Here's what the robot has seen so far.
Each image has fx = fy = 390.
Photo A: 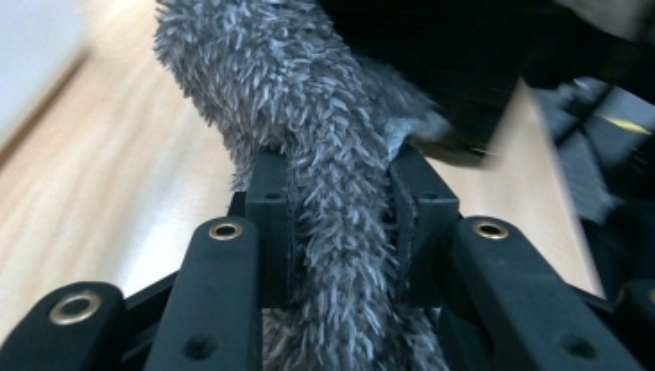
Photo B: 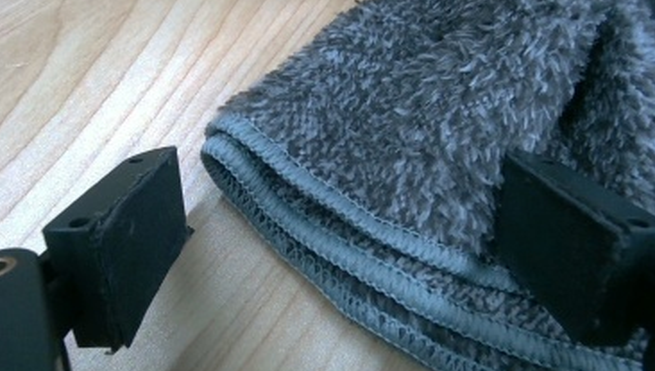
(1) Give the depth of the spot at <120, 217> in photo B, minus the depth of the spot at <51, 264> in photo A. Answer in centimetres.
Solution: -8.9
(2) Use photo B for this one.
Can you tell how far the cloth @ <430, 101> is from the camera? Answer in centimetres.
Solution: 10.0
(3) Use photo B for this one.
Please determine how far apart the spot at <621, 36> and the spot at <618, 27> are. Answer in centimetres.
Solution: 0.3
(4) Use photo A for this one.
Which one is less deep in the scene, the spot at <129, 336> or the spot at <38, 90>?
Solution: spot at <129, 336>
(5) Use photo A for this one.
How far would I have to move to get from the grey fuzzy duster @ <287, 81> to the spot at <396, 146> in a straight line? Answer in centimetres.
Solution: 3.2
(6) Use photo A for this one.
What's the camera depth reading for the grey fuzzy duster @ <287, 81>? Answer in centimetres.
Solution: 9.3
